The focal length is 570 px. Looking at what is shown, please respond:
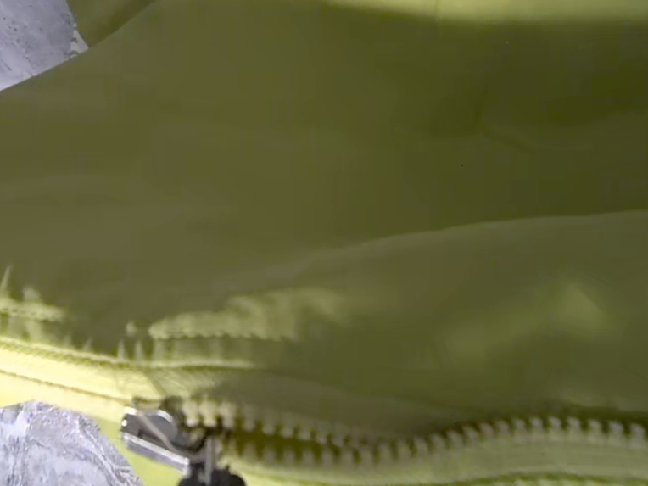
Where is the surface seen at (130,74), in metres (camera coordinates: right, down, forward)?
(-0.089, -0.073, 0.245)

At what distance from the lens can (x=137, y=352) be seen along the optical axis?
10.6 cm

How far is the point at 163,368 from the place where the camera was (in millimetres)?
103

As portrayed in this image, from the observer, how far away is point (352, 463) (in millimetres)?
97

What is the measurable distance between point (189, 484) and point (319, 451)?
2.2 cm

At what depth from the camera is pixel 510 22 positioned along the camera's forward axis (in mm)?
185

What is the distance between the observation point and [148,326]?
11.0 centimetres

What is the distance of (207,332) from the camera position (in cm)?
10.8

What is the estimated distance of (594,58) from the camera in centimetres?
18.3

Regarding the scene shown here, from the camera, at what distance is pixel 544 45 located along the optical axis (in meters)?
0.185

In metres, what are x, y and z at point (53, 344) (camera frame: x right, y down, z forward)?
(-0.056, 0.020, 0.112)

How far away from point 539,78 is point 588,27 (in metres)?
0.019

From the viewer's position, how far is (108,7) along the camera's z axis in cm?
30.6

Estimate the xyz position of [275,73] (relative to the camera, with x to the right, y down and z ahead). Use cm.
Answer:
(-2.1, -6.5, 22.7)
